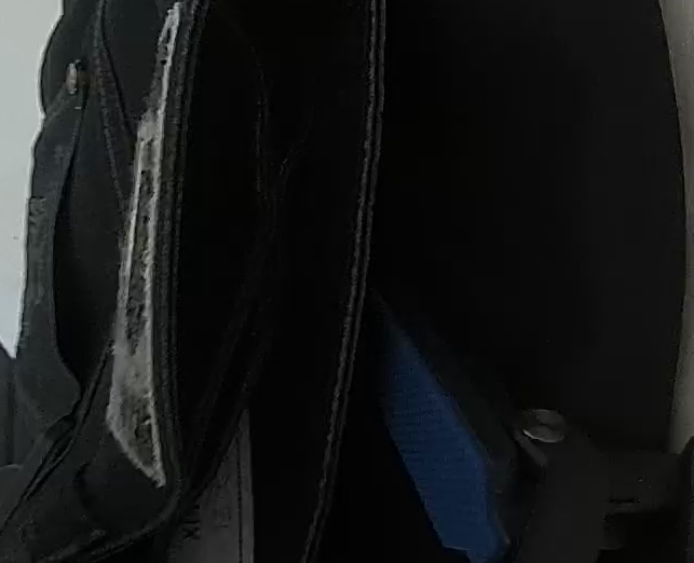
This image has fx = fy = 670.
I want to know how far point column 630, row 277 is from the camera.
The camera is 0.097 m from point column 630, row 277.
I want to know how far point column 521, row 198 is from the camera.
The camera is 0.109 m from point column 521, row 198.
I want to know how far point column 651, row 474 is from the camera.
The camera is 0.083 m from point column 651, row 474.
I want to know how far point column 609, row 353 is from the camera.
The camera is 0.100 m from point column 609, row 353.
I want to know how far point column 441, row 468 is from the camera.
The camera is 0.090 m from point column 441, row 468.
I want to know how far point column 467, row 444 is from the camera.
The camera is 0.084 m from point column 467, row 444.
